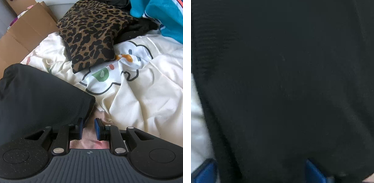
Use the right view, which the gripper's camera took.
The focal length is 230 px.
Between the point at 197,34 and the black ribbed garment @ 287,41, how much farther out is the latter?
The black ribbed garment @ 287,41 sits 0.050 meters further back.
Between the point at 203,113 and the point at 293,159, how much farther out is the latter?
The point at 293,159 sits 0.049 meters further back.
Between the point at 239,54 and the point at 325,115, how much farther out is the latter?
The point at 325,115 sits 0.057 meters further back.
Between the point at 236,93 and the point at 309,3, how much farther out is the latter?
The point at 309,3 sits 0.053 meters further back.
